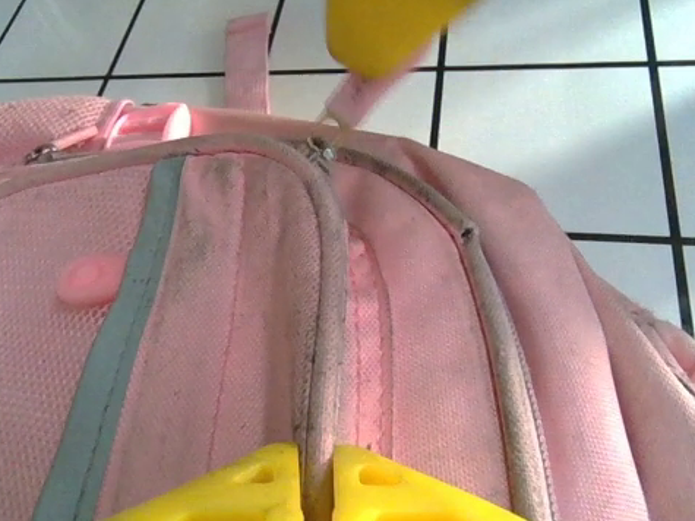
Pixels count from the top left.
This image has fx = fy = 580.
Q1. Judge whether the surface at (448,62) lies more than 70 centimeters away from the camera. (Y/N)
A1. N.

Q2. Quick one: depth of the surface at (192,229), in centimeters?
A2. Close to 13.0 centimeters.

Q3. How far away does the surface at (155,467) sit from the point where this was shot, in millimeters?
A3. Maybe 105 millimeters.

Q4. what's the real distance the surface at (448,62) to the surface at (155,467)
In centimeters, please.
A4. About 26.7 centimeters.

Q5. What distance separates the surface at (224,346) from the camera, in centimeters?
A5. The surface at (224,346) sits about 11.3 centimeters away.

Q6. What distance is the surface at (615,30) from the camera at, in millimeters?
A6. Roughly 306 millimeters from the viewpoint.

